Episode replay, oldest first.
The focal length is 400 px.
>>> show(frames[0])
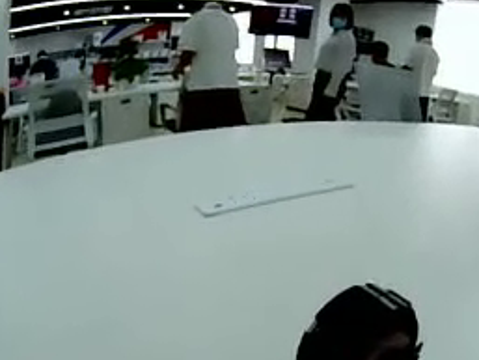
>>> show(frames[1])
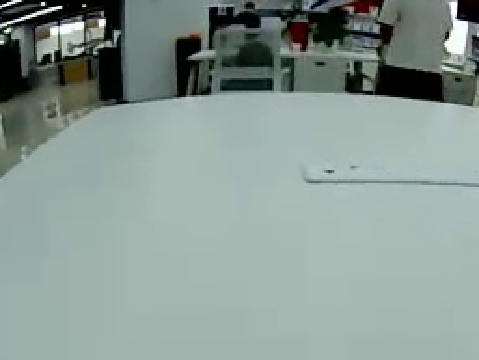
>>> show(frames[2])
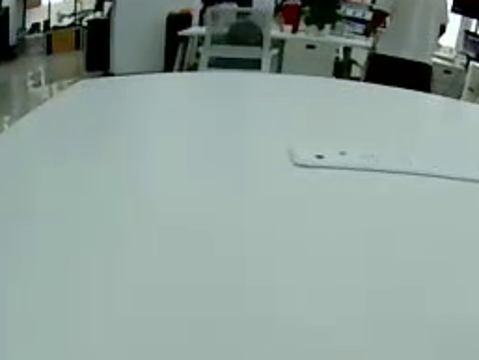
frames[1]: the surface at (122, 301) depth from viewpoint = 244 mm.
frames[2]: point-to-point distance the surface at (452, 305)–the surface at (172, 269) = 180 mm.
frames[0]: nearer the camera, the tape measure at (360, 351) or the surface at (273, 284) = The tape measure at (360, 351).
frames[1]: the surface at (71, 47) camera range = 5650 mm.
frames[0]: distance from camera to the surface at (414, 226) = 499 mm.
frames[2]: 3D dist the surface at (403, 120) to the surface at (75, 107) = 553 mm.
